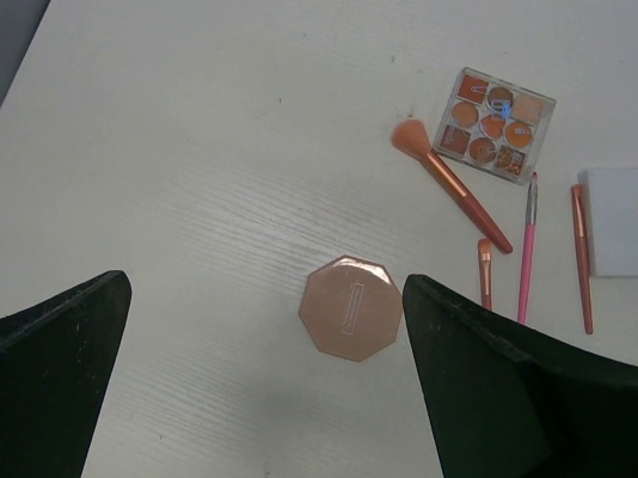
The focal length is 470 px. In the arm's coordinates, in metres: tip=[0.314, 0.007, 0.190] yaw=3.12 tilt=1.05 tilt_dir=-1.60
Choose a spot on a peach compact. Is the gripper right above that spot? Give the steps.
Peach compact: pixel (496, 121)
Spot straight below the gripper: (272, 298)
Offset right in the picture ≈ 0.159 m
Offset up in the picture ≈ 0.124 m
Picture right, in the arm's axes = (cos(yaw), sin(yaw)) = (cos(3.12), sin(3.12)) = (-1.000, 0.022)
Picture up, in the arm's axes = (-sin(yaw), cos(yaw)) = (-0.022, -1.000)
Move = offset right × picture right + offset up × picture up = 0.159 × (-1.000, 0.022) + 0.124 × (-0.022, -1.000) = (-0.162, -0.121) m
New position = tip + move = (0.314, 0.007) + (-0.162, -0.121) = (0.152, -0.114) m
Distance to move = √((-0.162)² + (-0.121)²) = 0.202 m
Lined up (within 0.02 m)? 0.202 ≥ 0.02, so no
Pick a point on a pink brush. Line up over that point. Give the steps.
Pink brush: pixel (533, 185)
Spot straight below the gripper: (272, 298)
Offset right in the picture ≈ 0.184 m
Offset up in the picture ≈ 0.078 m
Picture right, in the arm's axes = (cos(yaw), sin(yaw)) = (cos(3.12), sin(3.12)) = (-1.000, 0.022)
Picture up, in the arm's axes = (-sin(yaw), cos(yaw)) = (-0.022, -1.000)
Move = offset right × picture right + offset up × picture up = 0.184 × (-1.000, 0.022) + 0.078 × (-0.022, -1.000) = (-0.186, -0.074) m
New position = tip + move = (0.314, 0.007) + (-0.186, -0.074) = (0.128, -0.067) m
Distance to move = √((-0.186)² + (-0.074)²) = 0.200 m
Already lined up (within 0.02 m)? 0.200 ≥ 0.02, so no
